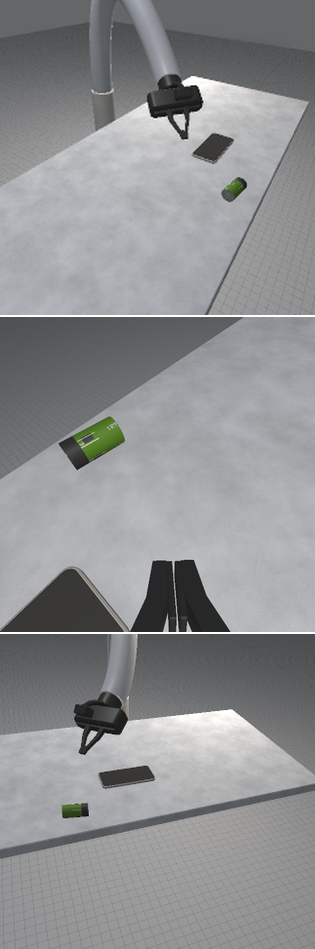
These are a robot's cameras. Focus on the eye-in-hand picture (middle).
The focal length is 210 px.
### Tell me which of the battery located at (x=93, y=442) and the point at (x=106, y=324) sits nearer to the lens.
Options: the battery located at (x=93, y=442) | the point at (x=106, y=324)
the battery located at (x=93, y=442)

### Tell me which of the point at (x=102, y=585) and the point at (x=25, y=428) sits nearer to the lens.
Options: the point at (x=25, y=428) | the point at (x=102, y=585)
the point at (x=102, y=585)

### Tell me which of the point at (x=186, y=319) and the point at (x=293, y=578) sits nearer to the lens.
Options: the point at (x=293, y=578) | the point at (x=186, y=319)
the point at (x=293, y=578)

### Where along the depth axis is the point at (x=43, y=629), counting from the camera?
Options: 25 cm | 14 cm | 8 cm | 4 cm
14 cm

